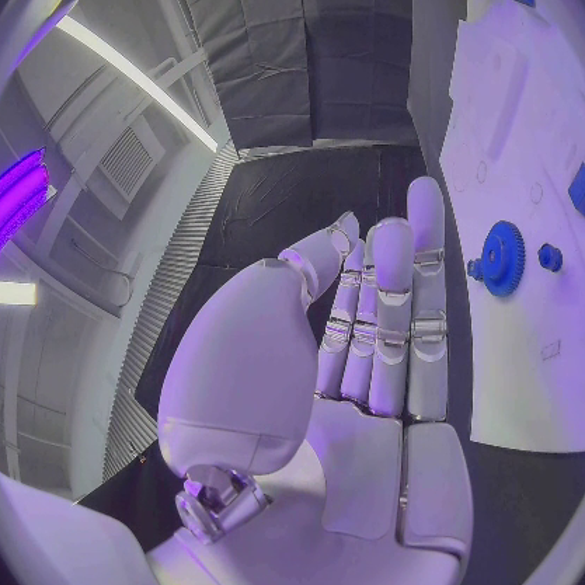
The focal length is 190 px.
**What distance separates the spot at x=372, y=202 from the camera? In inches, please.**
Around 34.5 inches.

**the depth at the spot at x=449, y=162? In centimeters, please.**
Around 22.2 centimeters.

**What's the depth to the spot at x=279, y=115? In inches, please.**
Around 41.5 inches.

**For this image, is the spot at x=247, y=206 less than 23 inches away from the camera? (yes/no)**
No.

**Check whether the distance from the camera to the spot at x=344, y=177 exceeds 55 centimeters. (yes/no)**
Yes.

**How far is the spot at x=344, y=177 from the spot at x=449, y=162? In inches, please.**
Around 33.9 inches.

